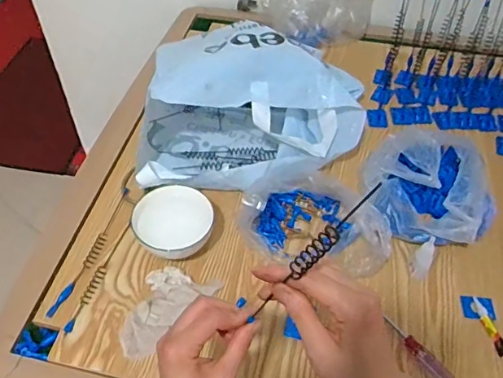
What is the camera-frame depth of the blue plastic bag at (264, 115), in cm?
77.3
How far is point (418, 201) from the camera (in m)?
0.665
